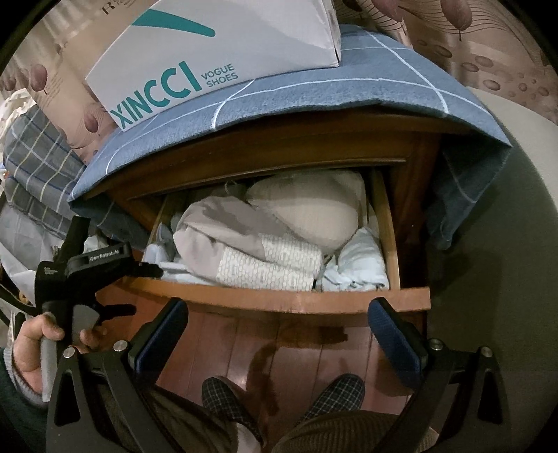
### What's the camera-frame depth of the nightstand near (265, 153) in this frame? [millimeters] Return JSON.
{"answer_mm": 188}

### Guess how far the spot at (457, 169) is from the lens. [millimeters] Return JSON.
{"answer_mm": 131}

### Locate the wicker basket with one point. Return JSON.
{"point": null}

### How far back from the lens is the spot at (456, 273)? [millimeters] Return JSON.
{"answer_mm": 233}

